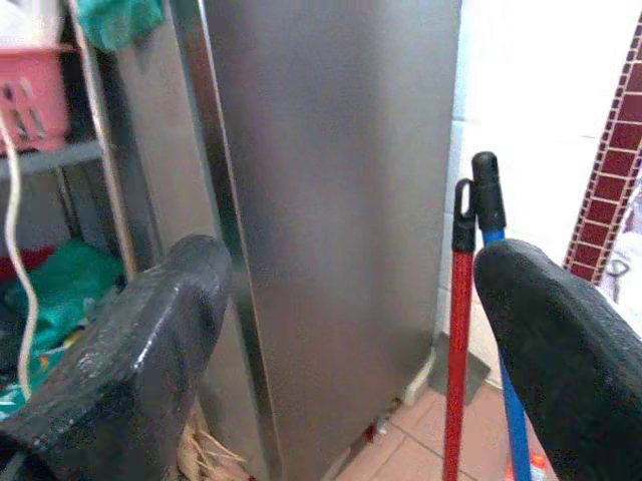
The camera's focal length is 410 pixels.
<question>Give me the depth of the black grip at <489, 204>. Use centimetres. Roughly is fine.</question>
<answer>~38 cm</answer>
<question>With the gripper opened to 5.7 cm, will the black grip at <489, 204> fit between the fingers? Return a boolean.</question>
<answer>True</answer>
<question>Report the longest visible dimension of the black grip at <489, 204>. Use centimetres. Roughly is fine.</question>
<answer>~7 cm</answer>
